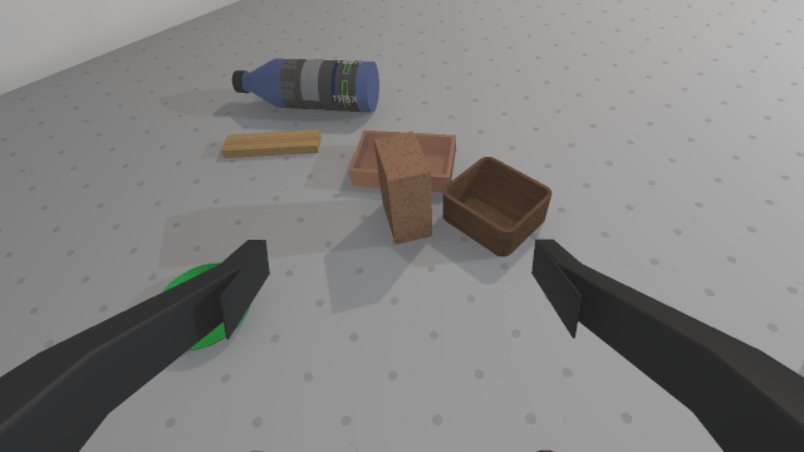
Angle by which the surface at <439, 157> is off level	0 degrees
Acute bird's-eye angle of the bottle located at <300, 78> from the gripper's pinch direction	11 degrees
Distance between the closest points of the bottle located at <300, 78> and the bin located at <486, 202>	179 mm
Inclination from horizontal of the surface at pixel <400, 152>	0 degrees
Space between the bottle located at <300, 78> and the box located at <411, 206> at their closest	151 mm
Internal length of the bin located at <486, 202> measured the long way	78 mm
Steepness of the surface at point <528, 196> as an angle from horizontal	89 degrees
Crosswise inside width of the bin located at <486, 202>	69 mm
